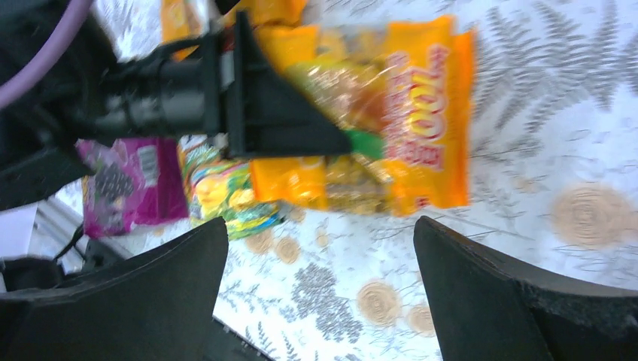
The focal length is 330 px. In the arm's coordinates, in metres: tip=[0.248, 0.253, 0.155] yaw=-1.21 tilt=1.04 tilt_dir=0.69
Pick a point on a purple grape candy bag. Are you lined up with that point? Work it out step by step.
Purple grape candy bag: at (134, 192)
Spot straight below the gripper: (391, 218)
Gap right in the image ≈ -0.298 m
Gap up in the image ≈ 0.028 m
Image right, in the arm's axes = (cos(yaw), sin(yaw)) = (cos(-1.21), sin(-1.21)) = (0.353, -0.936)
Image up, in the arm's axes = (-sin(yaw), cos(yaw)) = (0.936, 0.353)
Move = gap right × image right + gap up × image up = -0.298 × (0.353, -0.936) + 0.028 × (0.936, 0.353) = (-0.079, 0.289) m
Target = tip + move = (0.248, 0.253) + (-0.079, 0.289) = (0.169, 0.542) m
Distance to move = √((-0.079)² + 0.289²) = 0.300 m
Lined up (within 0.02 m)? 0.300 ≥ 0.02, so no
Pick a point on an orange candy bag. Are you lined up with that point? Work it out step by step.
Orange candy bag: at (386, 79)
Spot straight below the gripper: (391, 218)
Gap right in the image ≈ 0.009 m
Gap up in the image ≈ 0.093 m
Image right, in the arm's axes = (cos(yaw), sin(yaw)) = (cos(-1.21), sin(-1.21)) = (0.353, -0.936)
Image up, in the arm's axes = (-sin(yaw), cos(yaw)) = (0.936, 0.353)
Move = gap right × image right + gap up × image up = 0.009 × (0.353, -0.936) + 0.093 × (0.936, 0.353) = (0.090, 0.024) m
Target = tip + move = (0.248, 0.253) + (0.090, 0.024) = (0.338, 0.277) m
Distance to move = √(0.090² + 0.024²) = 0.093 m
Lined up (within 0.02 m)? 0.093 ≥ 0.02, so no
